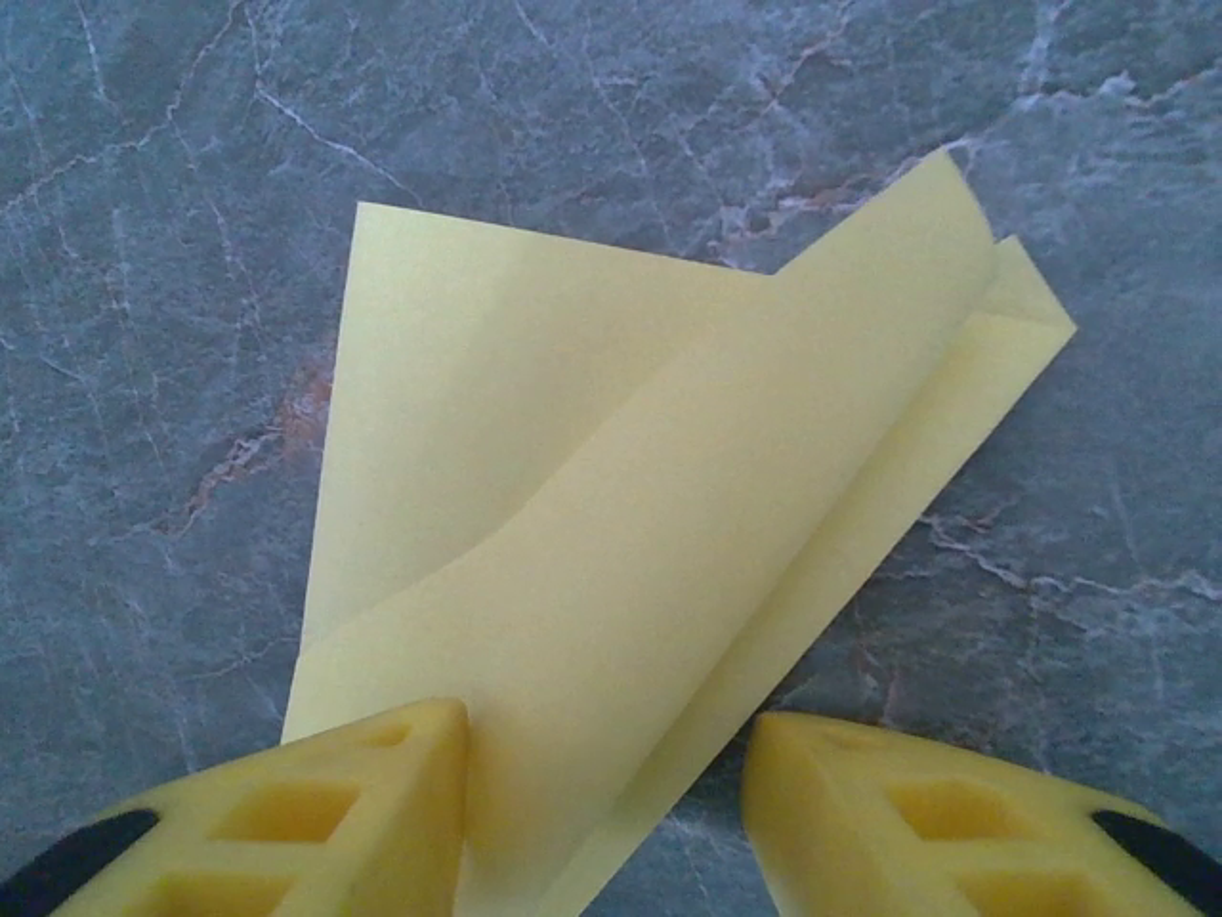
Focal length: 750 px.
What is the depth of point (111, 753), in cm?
12.8
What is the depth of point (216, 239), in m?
0.109
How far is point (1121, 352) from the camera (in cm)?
7.4
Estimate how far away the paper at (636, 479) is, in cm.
9.7
